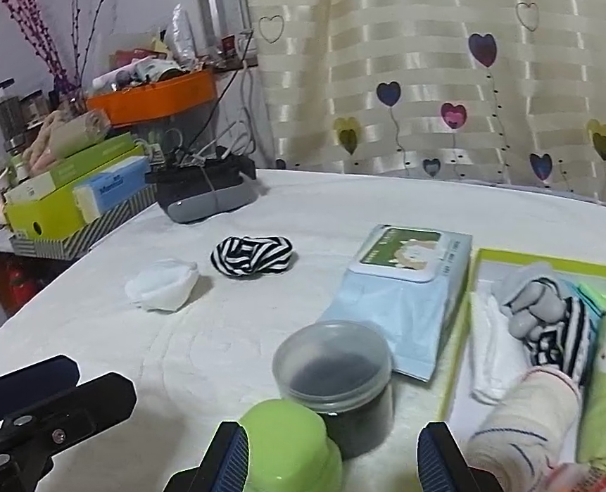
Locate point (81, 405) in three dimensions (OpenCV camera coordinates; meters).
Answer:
(-0.080, 0.053, 0.133)

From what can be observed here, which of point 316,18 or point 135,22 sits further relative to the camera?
point 135,22

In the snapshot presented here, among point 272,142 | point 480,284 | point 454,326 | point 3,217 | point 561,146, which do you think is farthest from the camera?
point 3,217

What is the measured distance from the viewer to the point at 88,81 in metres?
0.95

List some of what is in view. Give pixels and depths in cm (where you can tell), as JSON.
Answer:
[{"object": "rolled beige sock", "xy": [522, 423], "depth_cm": 18.8}, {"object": "green jar", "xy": [290, 465], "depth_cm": 18.2}, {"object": "white cloth", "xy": [161, 284], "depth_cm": 40.0}, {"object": "grey lidded jar", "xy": [336, 381], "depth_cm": 22.8}, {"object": "green tray", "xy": [543, 259]}, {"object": "black-and-white striped cloth", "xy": [253, 255], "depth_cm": 44.5}]

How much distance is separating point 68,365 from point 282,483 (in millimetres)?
120

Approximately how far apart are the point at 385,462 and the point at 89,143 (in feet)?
2.63

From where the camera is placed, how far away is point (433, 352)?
0.26 m

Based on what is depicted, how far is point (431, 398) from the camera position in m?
0.27

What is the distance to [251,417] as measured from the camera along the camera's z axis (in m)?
0.21

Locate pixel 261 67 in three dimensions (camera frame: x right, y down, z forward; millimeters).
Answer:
(-77, -325, 740)

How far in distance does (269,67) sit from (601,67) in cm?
57.9

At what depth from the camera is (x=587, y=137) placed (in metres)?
0.65

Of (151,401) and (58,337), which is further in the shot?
(58,337)

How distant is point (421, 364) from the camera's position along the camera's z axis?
26.0 centimetres

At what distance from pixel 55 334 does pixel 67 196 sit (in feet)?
1.12

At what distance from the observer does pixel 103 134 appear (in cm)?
80.1

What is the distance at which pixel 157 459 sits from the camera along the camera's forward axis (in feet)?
0.85
